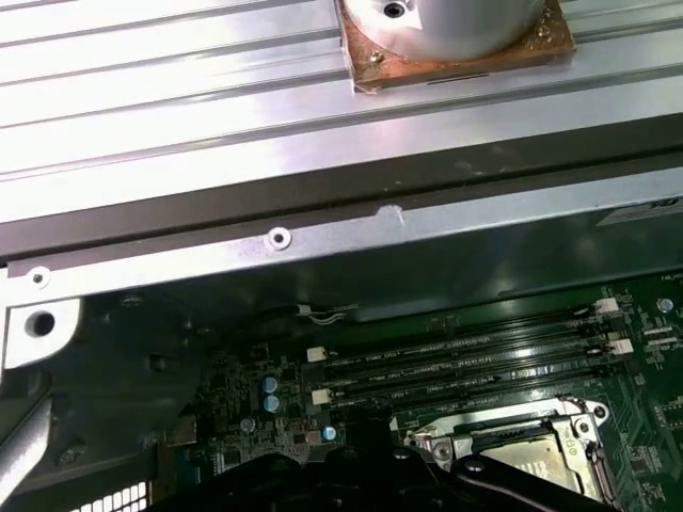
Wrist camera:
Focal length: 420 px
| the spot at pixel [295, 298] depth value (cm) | 17.4 |
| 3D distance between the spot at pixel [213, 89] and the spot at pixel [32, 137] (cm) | 13.4 |
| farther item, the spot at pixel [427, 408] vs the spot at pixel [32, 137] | spot at pixel [32, 137] |
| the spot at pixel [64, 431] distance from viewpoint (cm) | 10.0 |
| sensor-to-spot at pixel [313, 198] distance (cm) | 8.8 |
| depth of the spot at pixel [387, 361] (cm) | 22.5 |
